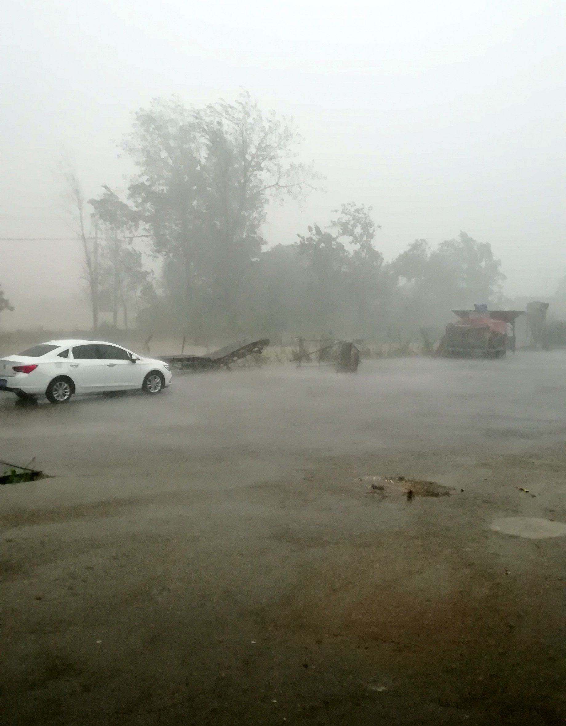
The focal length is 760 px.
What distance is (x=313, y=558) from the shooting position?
6320 millimetres

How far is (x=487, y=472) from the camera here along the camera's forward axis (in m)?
10.2

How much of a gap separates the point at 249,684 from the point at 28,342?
42.4m

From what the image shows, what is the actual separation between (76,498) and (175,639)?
162 inches

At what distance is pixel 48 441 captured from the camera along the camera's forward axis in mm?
12336

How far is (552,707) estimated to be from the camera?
3.89 metres

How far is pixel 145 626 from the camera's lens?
4812 mm

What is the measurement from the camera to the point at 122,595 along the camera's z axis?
211 inches

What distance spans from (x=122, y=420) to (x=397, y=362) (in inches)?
906

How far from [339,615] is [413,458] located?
6207 millimetres

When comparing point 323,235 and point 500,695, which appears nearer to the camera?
point 500,695

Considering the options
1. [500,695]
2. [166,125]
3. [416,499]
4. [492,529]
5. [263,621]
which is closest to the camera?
[500,695]

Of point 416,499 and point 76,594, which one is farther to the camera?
point 416,499

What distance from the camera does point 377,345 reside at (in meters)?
50.9

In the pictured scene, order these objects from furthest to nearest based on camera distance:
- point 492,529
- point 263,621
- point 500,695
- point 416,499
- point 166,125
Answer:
point 166,125 > point 416,499 > point 492,529 > point 263,621 > point 500,695

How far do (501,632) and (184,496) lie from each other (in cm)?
449

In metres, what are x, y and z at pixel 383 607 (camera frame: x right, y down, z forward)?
(0.70, 1.69, 5.23)

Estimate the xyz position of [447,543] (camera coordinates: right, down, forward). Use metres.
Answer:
(1.48, 1.63, 6.80)

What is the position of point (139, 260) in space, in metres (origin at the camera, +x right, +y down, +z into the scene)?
(-11.73, -8.37, 62.03)

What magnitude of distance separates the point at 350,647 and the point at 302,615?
0.56 m

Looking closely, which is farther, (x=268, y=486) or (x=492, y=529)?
(x=268, y=486)

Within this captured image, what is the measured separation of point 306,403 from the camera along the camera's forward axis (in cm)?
1828

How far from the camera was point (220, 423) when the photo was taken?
14.8 m
